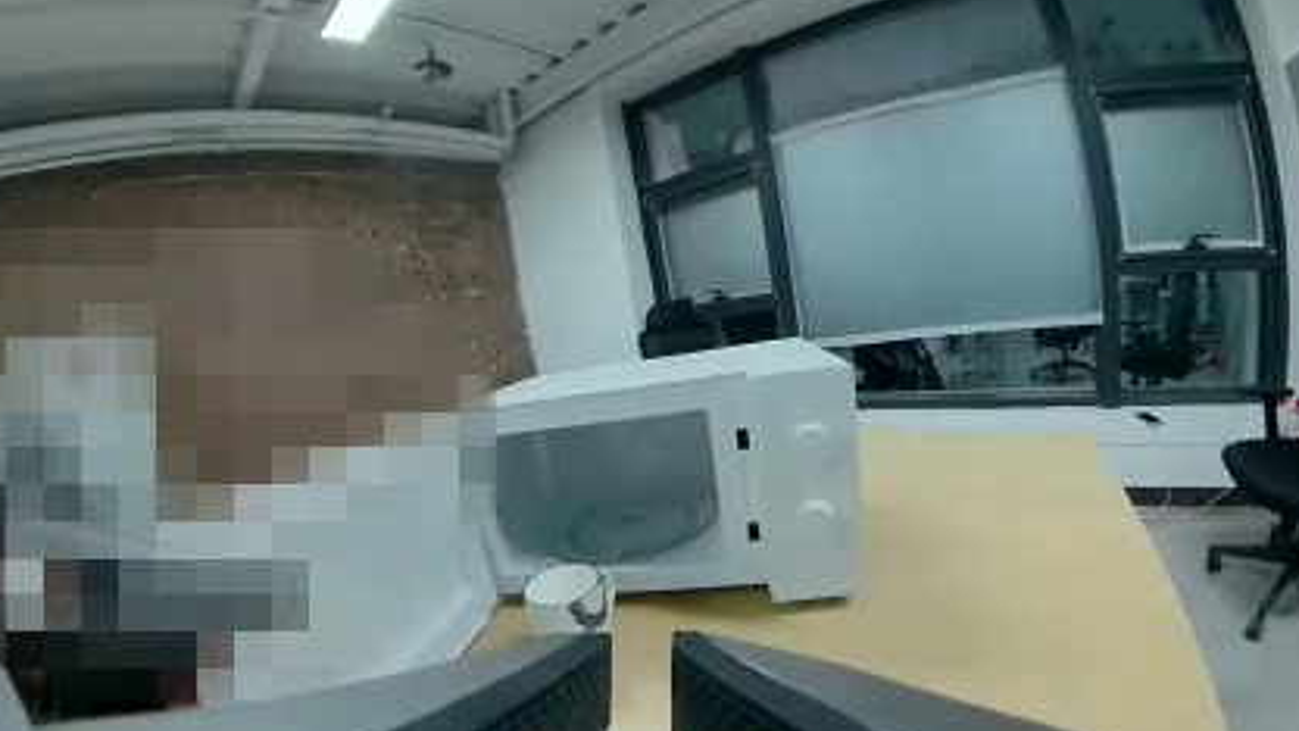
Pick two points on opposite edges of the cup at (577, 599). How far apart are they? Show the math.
True span ≈ 8.3 cm
Edges: (526, 599), (613, 599)
Apparent span = 613 - 526 = 87 px
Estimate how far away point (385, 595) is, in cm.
38.4
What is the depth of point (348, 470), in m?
0.367
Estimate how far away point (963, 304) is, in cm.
219.6
